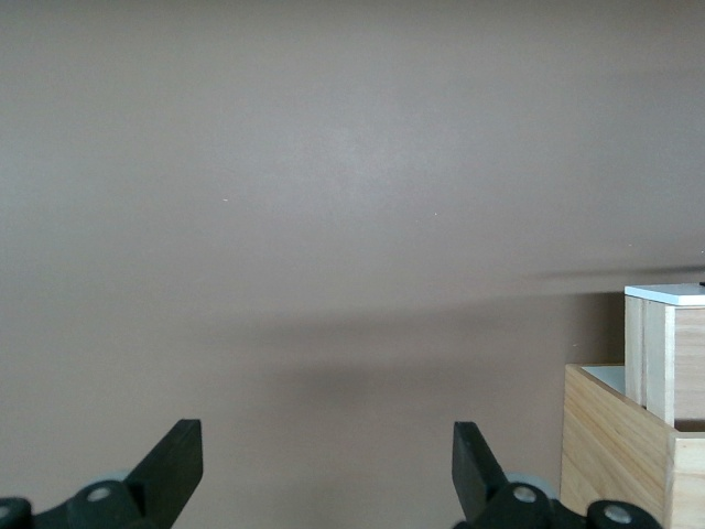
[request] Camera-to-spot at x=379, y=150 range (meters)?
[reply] 0.543
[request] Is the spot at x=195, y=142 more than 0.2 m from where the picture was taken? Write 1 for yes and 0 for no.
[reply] 1
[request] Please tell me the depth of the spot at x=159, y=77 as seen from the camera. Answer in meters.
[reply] 0.533
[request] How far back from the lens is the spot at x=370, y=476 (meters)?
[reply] 0.603
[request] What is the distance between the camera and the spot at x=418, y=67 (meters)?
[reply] 0.529
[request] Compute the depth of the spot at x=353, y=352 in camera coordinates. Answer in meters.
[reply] 0.578
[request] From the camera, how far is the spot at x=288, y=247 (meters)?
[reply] 0.559
